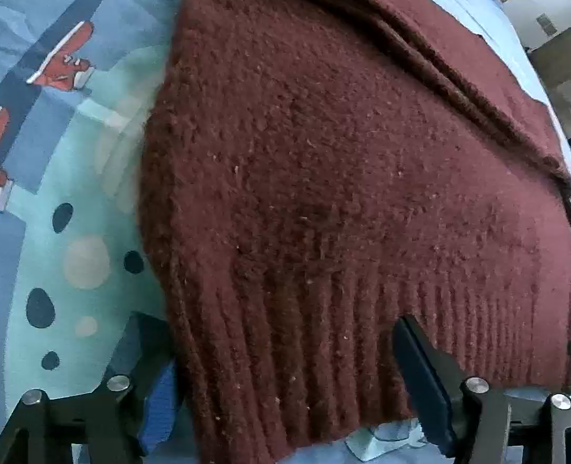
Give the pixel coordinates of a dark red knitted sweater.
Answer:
[347, 173]

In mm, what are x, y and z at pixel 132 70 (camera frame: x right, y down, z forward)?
(-73, -76, 126)

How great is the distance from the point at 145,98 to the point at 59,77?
46 millimetres

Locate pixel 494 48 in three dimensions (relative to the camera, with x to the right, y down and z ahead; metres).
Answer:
(0.474, -0.423, 0.532)

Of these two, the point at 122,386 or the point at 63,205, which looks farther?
the point at 63,205

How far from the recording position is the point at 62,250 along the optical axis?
9.8 cm

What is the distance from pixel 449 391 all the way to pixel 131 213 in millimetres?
122

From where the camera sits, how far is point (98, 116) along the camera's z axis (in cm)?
11.4

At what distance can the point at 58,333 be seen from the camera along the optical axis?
0.293ft

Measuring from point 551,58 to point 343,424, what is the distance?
2167 mm

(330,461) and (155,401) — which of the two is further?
(330,461)

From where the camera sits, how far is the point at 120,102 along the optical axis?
12.0cm

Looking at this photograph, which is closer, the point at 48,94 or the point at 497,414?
the point at 497,414

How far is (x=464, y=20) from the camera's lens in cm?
48.1

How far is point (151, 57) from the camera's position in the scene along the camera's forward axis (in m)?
0.132

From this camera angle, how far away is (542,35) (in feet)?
3.906

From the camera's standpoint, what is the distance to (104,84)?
118 mm
